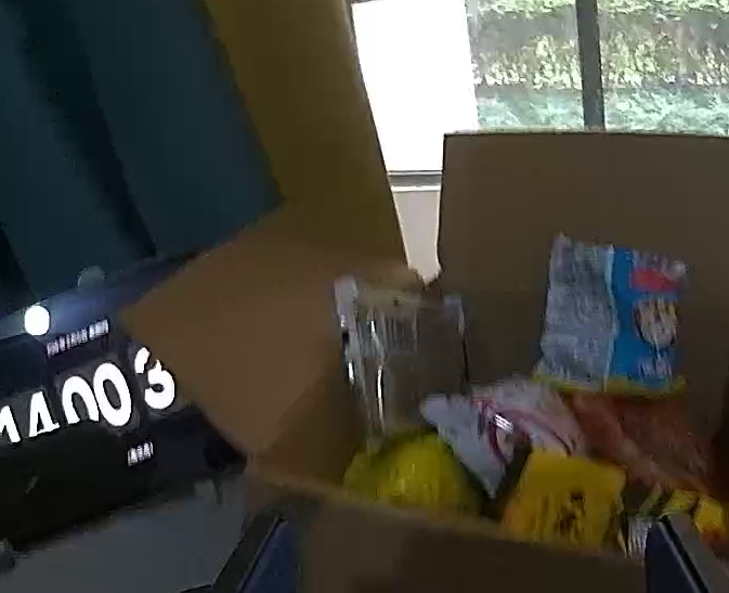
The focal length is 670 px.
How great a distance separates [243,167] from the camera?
467 mm

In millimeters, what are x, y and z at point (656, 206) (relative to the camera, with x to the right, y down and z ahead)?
(196, -64, 421)

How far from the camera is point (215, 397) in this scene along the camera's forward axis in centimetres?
35.3

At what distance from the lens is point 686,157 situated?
40.9cm

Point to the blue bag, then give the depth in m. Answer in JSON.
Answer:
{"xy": [616, 316], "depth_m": 0.401}

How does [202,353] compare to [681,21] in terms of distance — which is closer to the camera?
[202,353]

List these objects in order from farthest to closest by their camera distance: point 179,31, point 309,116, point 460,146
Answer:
point 460,146, point 309,116, point 179,31

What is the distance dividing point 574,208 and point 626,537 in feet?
0.774

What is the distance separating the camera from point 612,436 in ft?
1.240

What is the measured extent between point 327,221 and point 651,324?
0.796ft

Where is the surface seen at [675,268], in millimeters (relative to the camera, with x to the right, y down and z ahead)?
(201, -21, 404)

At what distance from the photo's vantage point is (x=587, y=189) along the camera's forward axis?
0.446m

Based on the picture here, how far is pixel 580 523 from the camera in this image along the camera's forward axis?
0.326 m

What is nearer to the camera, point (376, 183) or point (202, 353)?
point (202, 353)

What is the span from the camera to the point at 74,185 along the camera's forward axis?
50.6cm

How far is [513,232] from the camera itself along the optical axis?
0.475m

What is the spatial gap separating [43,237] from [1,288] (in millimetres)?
119

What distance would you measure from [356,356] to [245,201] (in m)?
0.157
